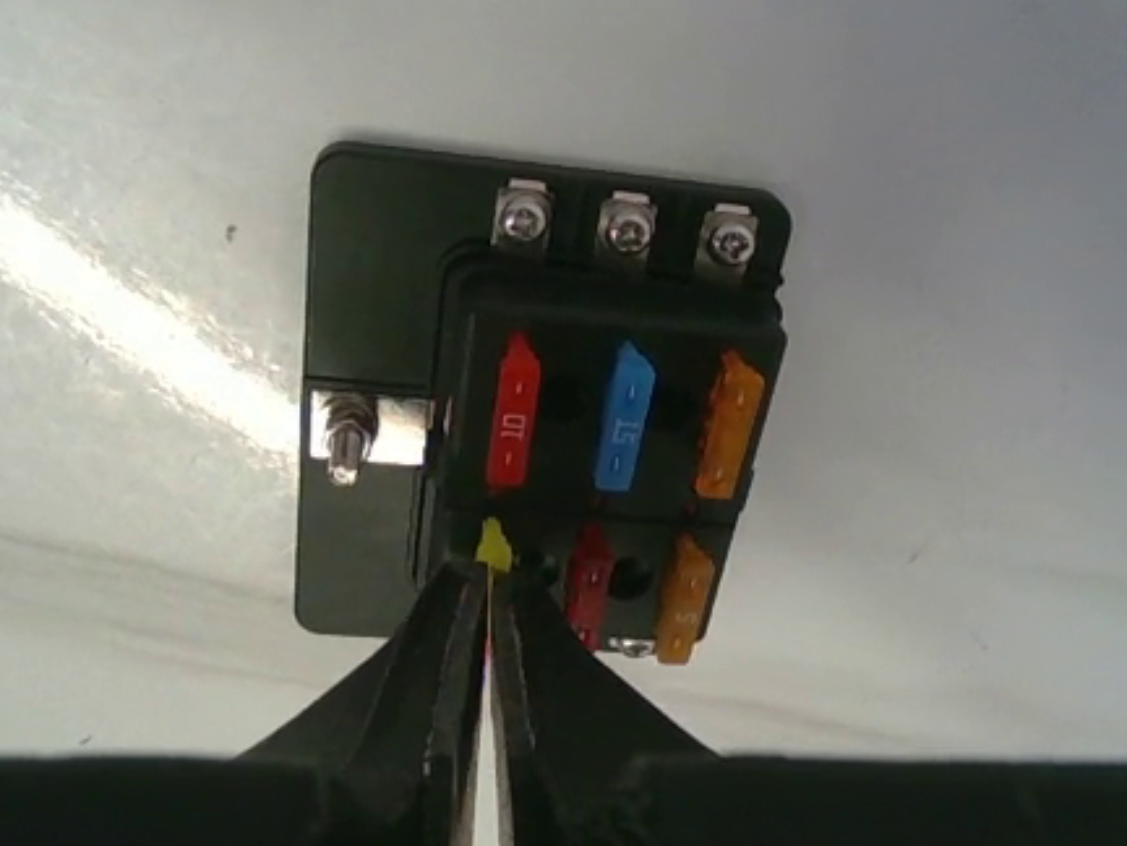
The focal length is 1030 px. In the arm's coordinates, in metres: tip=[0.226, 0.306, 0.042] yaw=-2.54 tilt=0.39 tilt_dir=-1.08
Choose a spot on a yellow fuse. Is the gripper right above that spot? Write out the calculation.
Yellow fuse: at (687, 588)
Going straight down, the gripper lands at: (465, 485)
Gap right in the image ≈ 0.033 m
Gap up in the image ≈ -0.003 m
Image right, in the arm's axes = (cos(yaw), sin(yaw)) = (cos(-2.54), sin(-2.54)) = (-0.824, -0.566)
Image up, in the arm's axes = (-sin(yaw), cos(yaw)) = (0.566, -0.824)
Move = gap right × image right + gap up × image up = 0.033 × (-0.824, -0.566) + (-0.003) × (0.566, -0.824) = (-0.029, -0.016) m
Target = tip + move = (0.226, 0.306) + (-0.029, -0.016) = (0.197, 0.290) m
Length of the move = √((-0.029)² + (-0.016)²) = 0.033 m
Lined up (within 0.02 m)? 0.033 ≥ 0.02, so no
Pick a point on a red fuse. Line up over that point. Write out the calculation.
Red fuse: at (517, 372)
Going straight down, the gripper lands at: (465, 485)
Gap right in the image ≈ 0.008 m
Gap up in the image ≈ 0.032 m
Image right, in the arm's axes = (cos(yaw), sin(yaw)) = (cos(-2.54), sin(-2.54)) = (-0.824, -0.566)
Image up, in the arm's axes = (-sin(yaw), cos(yaw)) = (0.566, -0.824)
Move = gap right × image right + gap up × image up = 0.008 × (-0.824, -0.566) + 0.032 × (0.566, -0.824) = (0.012, -0.031) m
Target = tip + move = (0.226, 0.306) + (0.012, -0.031) = (0.238, 0.275) m
Length of the move = √(0.012² + (-0.031)²) = 0.033 m
Lined up before moving (within 0.02 m)? 0.033 ≥ 0.02, so no
